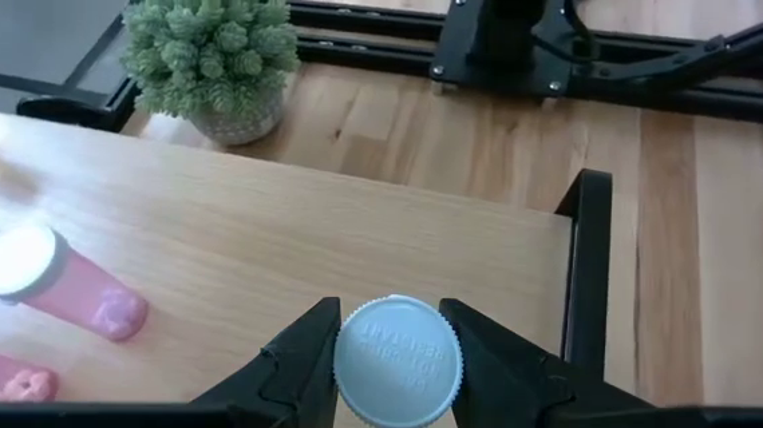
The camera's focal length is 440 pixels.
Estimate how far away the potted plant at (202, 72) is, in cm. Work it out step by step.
True size ≈ 12.4 cm
Opposite edges: (129, 72), (284, 72)
Size in the image = 284 − 129 = 155 px
Depth = focal length × true size ÷ size in the image = 440 × 12.4 ÷ 155 = 35.2 cm
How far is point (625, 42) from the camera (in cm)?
39.9
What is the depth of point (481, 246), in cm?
18.7
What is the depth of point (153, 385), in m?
0.173
